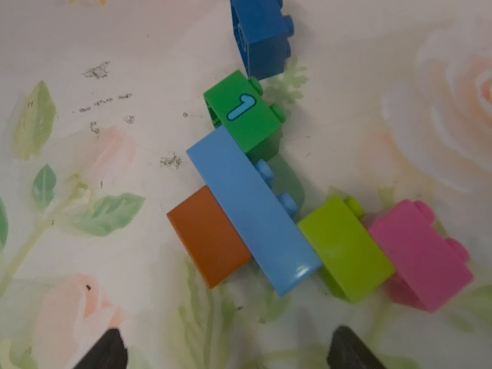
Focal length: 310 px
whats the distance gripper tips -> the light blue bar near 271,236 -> 3.5 centimetres in a straight line.
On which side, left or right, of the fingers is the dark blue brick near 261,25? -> For the dark blue brick near 261,25, it's right.
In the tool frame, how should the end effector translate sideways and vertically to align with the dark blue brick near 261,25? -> Shift 1.4 centimetres right and 7.7 centimetres up.
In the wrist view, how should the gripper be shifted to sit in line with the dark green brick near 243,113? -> That's 0.6 centimetres right and 4.7 centimetres up.
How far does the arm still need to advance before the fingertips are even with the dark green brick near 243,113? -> 6.3 centimetres ahead.
